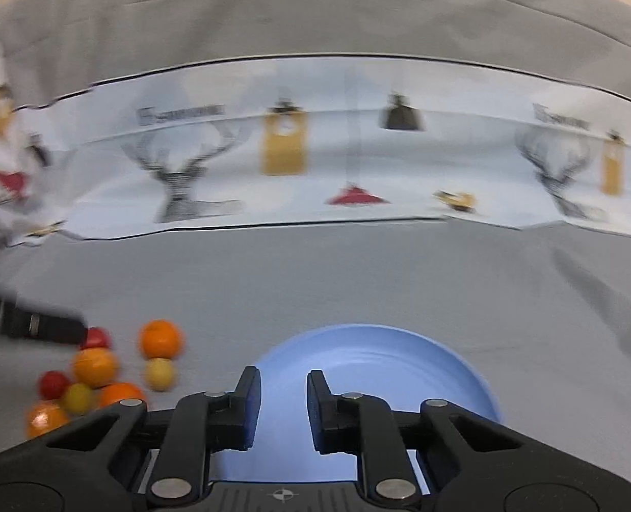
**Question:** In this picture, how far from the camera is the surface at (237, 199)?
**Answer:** ~21 in

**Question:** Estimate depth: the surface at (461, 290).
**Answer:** ~15 in

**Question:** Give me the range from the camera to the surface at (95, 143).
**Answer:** ~20 in

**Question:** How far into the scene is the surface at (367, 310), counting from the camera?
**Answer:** ~14 in

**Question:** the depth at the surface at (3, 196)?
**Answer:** ~16 in

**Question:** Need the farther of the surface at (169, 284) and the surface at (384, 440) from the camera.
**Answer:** the surface at (169, 284)

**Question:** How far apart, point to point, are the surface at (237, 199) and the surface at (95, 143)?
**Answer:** ~10 in

